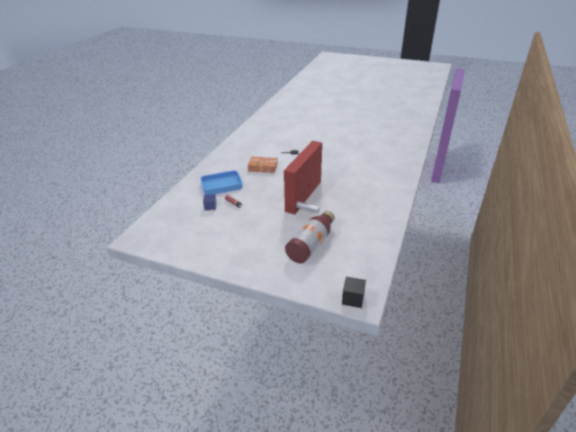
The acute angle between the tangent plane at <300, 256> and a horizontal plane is 90°.
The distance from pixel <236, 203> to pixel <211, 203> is 0.059 metres.
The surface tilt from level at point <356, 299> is 90°.
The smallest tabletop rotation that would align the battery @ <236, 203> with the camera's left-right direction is 44°.
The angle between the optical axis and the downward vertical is 53°.
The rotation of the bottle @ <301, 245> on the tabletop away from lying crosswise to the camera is 58°.
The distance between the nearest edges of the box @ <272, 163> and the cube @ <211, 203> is 0.160 metres.
